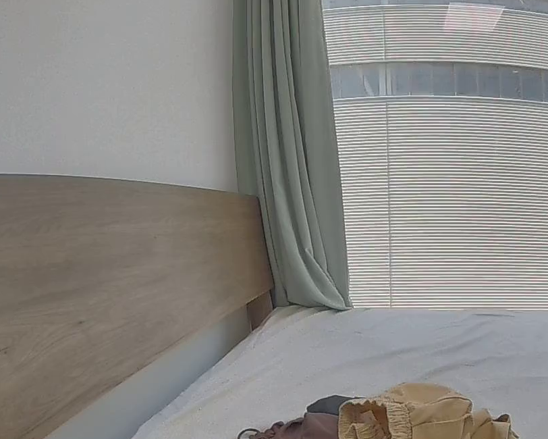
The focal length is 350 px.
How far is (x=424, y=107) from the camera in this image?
4.754 ft

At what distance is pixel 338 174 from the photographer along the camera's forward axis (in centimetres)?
141.5

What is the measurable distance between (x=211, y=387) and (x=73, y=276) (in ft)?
1.24

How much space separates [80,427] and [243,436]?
0.31 meters

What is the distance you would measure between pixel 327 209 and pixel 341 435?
40.97 inches

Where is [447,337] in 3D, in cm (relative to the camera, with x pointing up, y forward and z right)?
(-34.2, 92.7, 51.9)

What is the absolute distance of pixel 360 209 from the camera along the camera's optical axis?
1497 millimetres

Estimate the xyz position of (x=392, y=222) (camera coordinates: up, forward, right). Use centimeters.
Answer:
(0.1, 146.1, 49.8)

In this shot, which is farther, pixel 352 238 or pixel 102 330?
pixel 352 238

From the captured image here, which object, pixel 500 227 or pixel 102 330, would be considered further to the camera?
pixel 500 227

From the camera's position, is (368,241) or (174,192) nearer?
(174,192)

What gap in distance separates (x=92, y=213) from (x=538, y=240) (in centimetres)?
162.5

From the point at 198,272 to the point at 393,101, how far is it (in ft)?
3.55

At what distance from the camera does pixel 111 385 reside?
606 mm

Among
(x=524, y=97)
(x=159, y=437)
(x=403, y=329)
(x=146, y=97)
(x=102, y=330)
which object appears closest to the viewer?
(x=159, y=437)

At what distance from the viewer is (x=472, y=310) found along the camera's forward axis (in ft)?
3.99

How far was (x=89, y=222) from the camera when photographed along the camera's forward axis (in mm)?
669

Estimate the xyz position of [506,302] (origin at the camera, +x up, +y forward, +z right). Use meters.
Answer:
(-0.328, 1.309, 1.034)

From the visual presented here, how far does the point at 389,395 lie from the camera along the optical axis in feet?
1.44

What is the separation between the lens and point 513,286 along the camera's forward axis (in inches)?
51.42

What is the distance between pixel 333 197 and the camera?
1408 mm

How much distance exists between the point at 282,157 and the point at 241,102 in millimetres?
302

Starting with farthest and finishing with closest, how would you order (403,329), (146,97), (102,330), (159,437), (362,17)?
(362,17)
(403,329)
(146,97)
(102,330)
(159,437)
